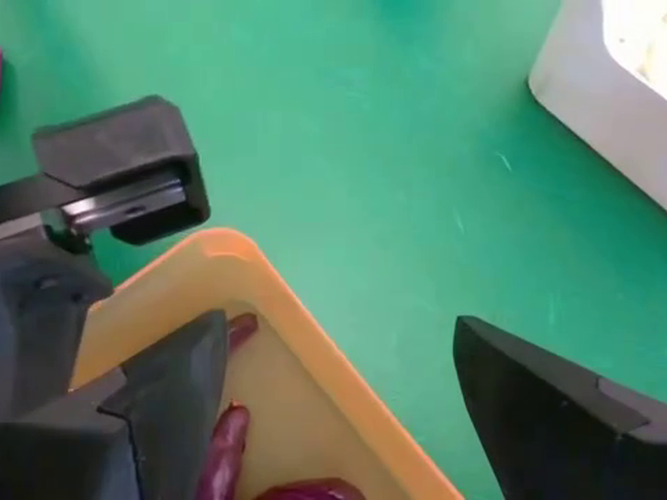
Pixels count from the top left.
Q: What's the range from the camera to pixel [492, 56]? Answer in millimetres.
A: 300 mm
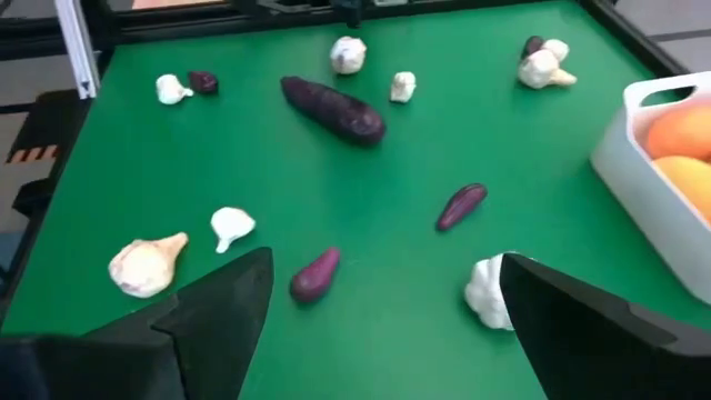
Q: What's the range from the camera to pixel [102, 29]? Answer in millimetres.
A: 519 mm
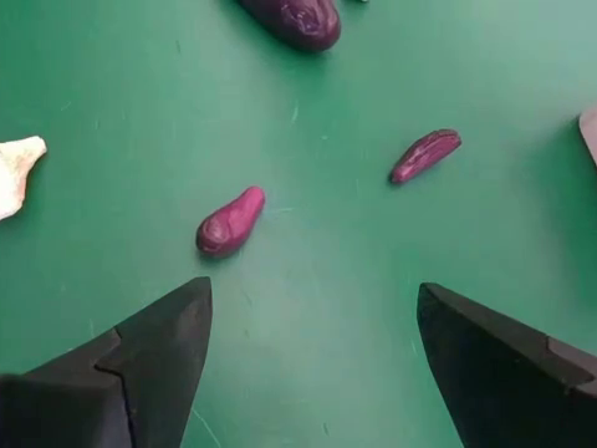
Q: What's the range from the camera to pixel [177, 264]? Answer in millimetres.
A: 238 mm
